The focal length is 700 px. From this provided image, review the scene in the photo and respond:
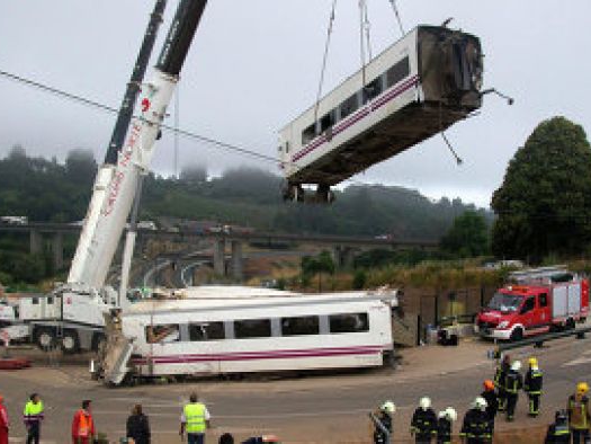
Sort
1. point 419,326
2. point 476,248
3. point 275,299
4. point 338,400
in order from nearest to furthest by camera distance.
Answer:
point 338,400, point 275,299, point 419,326, point 476,248

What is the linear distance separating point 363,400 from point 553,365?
24.3ft

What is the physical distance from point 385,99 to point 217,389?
10792 mm

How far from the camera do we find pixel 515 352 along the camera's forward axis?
85.1 feet

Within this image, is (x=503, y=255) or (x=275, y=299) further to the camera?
(x=503, y=255)

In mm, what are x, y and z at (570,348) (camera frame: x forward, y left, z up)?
(25762, -9903, -4575)

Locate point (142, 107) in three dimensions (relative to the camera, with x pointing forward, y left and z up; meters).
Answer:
(25.93, 5.75, 4.29)

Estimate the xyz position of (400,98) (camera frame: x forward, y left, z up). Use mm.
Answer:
(17021, -2524, 2980)

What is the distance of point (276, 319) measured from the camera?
2272cm

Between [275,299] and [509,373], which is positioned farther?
[275,299]

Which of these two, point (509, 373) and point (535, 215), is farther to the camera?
point (535, 215)

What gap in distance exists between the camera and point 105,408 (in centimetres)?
1958

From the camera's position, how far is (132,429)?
40.0 ft

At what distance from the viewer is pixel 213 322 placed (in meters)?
23.0

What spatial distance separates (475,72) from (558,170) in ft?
118

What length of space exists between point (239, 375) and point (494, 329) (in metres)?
10.1

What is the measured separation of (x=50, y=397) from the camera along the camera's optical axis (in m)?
21.6

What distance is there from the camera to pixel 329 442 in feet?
50.4

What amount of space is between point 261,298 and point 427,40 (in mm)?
11533

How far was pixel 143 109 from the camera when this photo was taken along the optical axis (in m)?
25.9

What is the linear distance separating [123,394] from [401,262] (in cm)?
5552

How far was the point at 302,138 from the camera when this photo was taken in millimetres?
21308

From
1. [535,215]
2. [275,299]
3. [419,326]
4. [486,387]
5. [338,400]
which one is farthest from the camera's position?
[535,215]
